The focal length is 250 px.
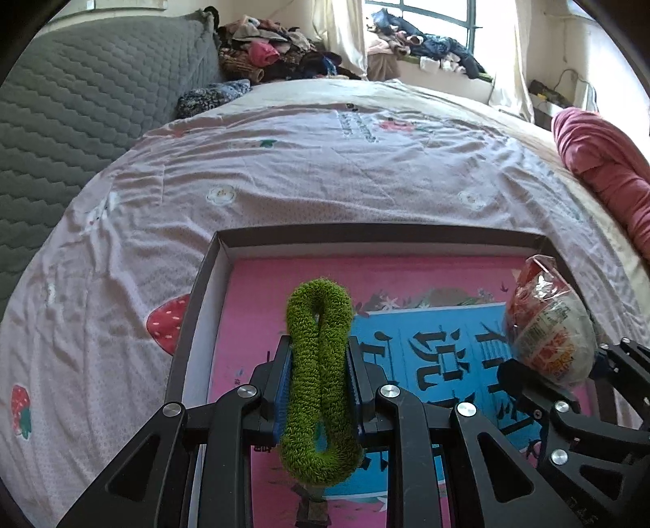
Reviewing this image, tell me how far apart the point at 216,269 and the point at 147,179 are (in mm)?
263

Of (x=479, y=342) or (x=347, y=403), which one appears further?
(x=479, y=342)

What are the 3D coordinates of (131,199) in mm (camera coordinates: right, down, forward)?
(-258, -107, 257)

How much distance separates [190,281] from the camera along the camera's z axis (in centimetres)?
17.7

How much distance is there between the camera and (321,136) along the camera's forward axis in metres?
0.330

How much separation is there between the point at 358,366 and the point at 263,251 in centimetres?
11.8

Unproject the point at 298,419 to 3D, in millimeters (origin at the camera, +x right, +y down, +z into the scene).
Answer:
(-9, 54, 85)

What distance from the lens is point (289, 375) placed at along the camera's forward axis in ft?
0.317

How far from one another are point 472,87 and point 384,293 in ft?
9.150

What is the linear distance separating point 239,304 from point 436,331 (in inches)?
5.17

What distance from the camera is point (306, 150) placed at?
0.296 m

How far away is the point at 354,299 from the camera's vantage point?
0.538 feet

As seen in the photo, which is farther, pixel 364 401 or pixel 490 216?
pixel 490 216

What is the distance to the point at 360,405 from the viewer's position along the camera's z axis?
0.235 feet

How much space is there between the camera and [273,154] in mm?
290

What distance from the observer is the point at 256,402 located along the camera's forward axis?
0.073 meters

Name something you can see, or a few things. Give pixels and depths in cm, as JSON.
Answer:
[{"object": "wrinkled strawberry-print bed sheet", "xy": [284, 162], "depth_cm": 27.2}, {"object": "shallow dark-rimmed box", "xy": [365, 237], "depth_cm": 17.7}]

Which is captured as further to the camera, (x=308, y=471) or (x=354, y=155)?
(x=354, y=155)
